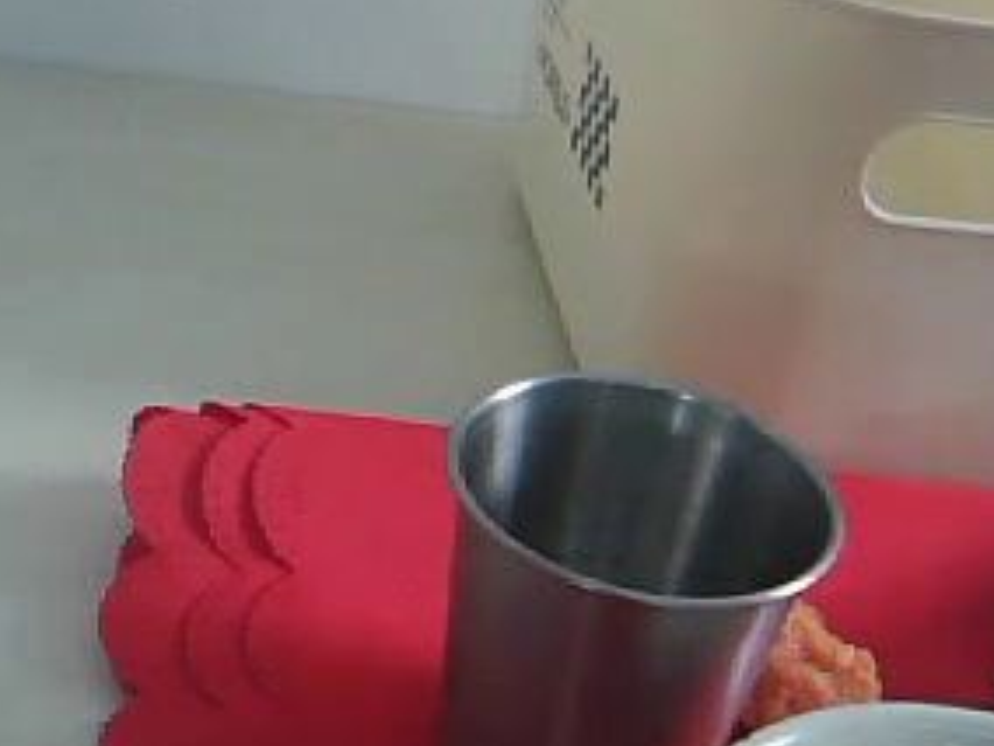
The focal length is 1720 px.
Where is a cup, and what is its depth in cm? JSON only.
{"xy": [628, 614], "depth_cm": 29.6}
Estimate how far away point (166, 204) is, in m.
0.575
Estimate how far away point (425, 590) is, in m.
0.409
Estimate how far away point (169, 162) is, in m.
0.600
